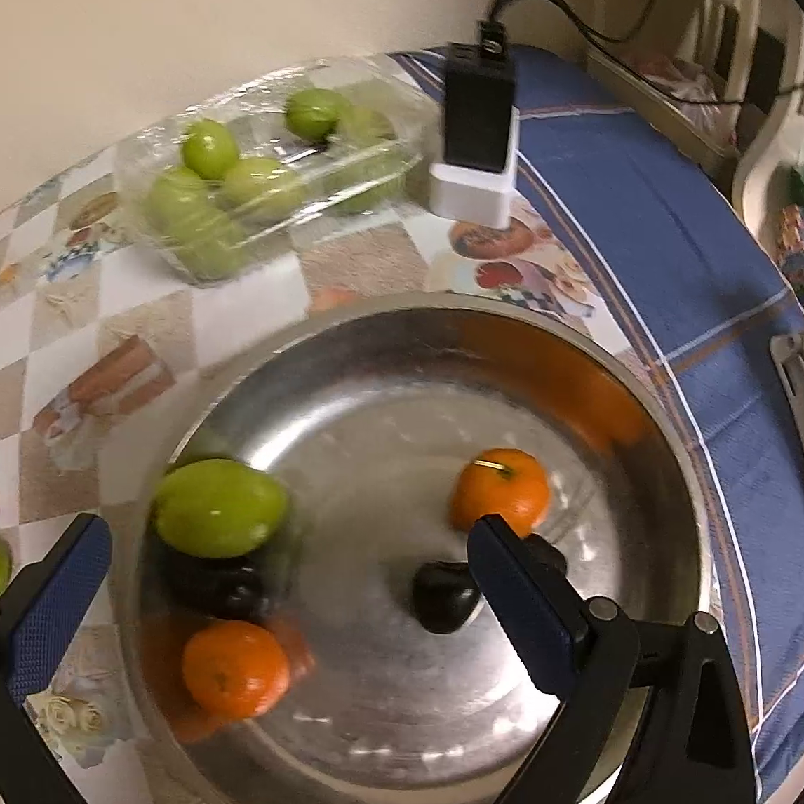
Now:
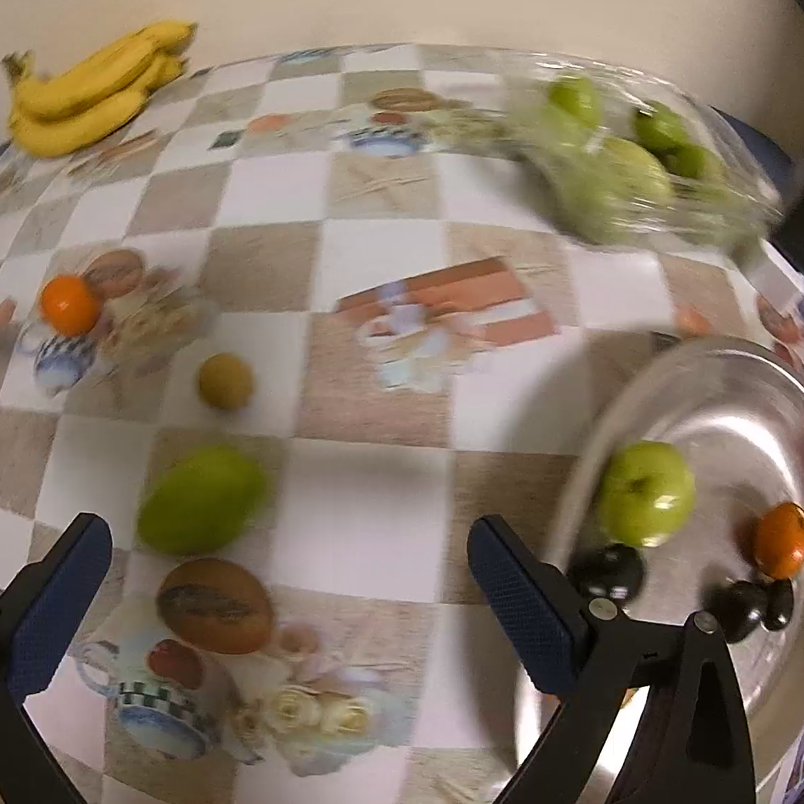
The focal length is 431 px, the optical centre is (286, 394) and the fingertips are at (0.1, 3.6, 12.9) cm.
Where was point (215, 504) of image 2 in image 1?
out of view
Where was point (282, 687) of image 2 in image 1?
[50, 698]
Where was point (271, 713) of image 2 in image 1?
[51, 719]
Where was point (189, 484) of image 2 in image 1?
out of view
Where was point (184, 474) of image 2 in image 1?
out of view
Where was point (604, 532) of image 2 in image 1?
[172, 545]
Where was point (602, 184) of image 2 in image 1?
[198, 226]
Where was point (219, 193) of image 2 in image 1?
out of view
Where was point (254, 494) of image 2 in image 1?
[2, 570]
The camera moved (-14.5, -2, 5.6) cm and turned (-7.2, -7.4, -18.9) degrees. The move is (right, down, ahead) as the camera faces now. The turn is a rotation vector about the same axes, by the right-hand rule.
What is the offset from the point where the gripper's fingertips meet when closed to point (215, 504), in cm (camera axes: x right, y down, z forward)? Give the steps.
In image 1: out of view, so can't triangulate
Depth by eye ≈ 14.6 cm
Right of the camera = (x − centre x) × depth ÷ focal length = (215 − 286) × 14.6 ÷ 431 = -2.4 cm
Down from the camera = (y − centre y) × depth ÷ focal length = (504 − 394) × 14.6 ÷ 431 = 3.7 cm
Offset = (right, down, depth) − fingertips = (-2.4, 3.7, 14.6) − (0.1, 3.6, 12.9) = (-2.5, 0.1, 1.7) cm
Between the fingers? no
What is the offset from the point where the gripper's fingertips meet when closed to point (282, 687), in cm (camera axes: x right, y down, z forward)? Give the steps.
In image 1: (50, 698)
Lens distortion: too large to triangulate
Depth by eye ≈ 14.0 cm
Right of the camera ≈ -0.2 cm
Down from the camera ≈ 11.4 cm
Offset = (right, down, depth) − fingertips = (-0.2, 11.4, 14.0) − (0.1, 3.6, 12.9) = (-0.3, 7.8, 1.1) cm
Between the fingers? no
